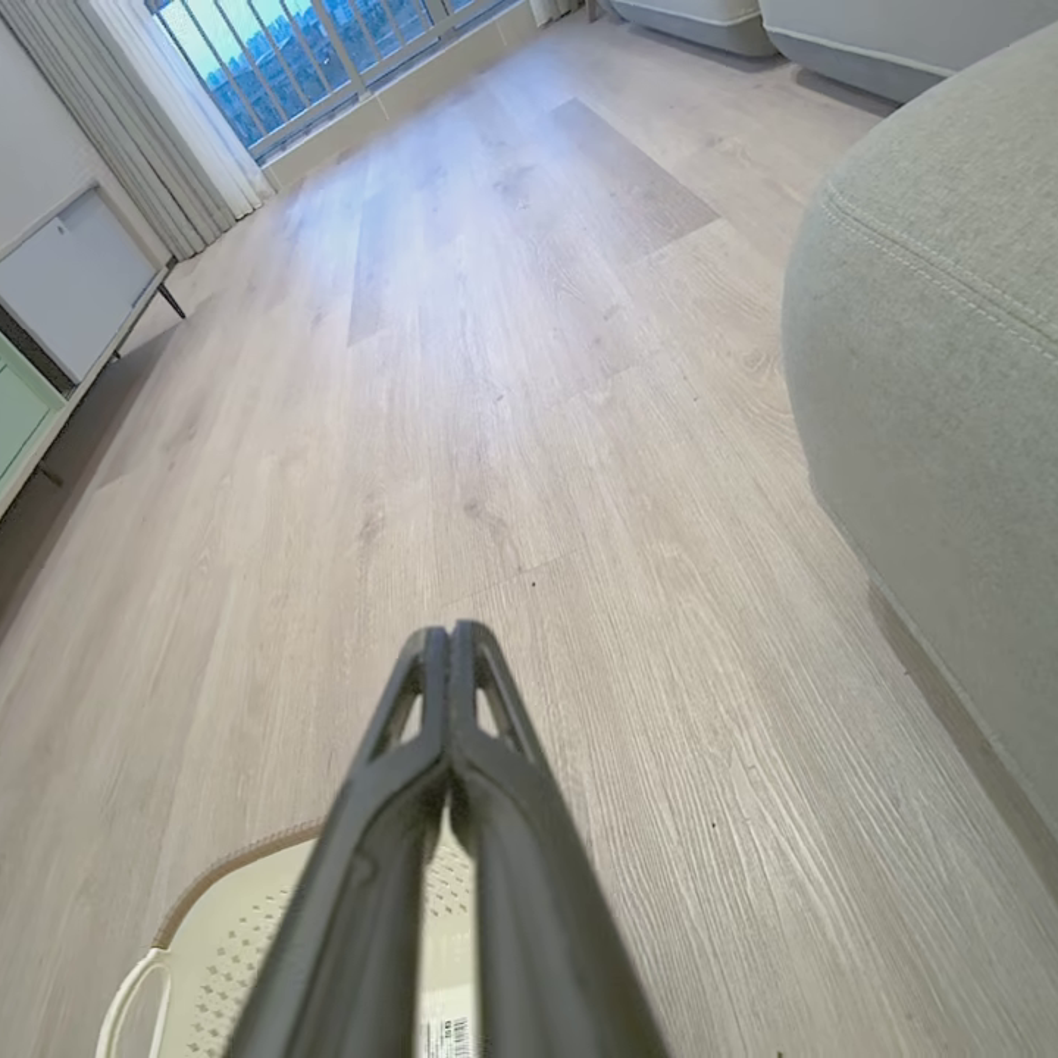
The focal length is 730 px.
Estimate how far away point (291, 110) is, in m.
3.634
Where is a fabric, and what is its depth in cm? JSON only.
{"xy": [128, 100], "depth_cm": 327.5}
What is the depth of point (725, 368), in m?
0.919
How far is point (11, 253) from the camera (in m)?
1.875
